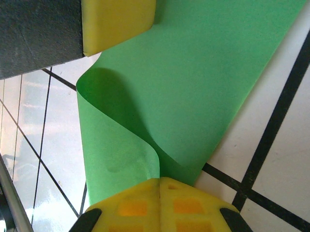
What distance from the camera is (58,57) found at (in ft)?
0.236

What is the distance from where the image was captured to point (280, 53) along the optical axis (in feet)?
0.209

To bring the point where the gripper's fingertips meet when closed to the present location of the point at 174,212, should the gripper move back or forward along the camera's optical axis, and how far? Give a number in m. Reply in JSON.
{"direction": "back", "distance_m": 0.031}

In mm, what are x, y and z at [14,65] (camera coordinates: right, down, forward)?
(-52, -20, 70)

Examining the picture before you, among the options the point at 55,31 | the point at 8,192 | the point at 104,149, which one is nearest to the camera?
the point at 55,31

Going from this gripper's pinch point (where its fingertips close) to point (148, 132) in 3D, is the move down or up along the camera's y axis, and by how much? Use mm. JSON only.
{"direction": "up", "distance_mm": 27}

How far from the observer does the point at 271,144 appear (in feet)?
0.216

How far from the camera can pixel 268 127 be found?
0.218 feet

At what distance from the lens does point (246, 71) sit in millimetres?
71

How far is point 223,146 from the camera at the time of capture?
0.077 meters

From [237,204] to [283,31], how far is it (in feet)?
0.212

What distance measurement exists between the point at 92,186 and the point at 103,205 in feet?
0.212

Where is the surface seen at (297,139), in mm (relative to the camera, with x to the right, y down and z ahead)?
(46, 7, 61)

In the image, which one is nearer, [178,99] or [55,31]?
[55,31]

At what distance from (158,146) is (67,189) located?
0.399 ft

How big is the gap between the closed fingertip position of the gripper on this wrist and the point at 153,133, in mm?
27

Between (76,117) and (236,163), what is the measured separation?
130mm

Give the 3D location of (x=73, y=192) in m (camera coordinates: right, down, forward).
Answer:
(-0.072, 0.065, 0.166)

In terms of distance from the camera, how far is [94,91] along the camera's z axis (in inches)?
4.85

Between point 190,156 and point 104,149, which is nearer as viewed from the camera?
point 190,156

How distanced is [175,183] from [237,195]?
25mm

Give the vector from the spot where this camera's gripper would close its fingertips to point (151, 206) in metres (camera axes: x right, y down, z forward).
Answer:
(-0.003, -0.004, -0.028)

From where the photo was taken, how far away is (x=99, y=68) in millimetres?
128

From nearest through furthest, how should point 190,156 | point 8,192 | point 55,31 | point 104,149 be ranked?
point 55,31 < point 190,156 < point 104,149 < point 8,192

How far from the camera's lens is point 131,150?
10.8 cm

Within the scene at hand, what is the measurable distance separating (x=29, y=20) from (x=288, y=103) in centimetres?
9.0
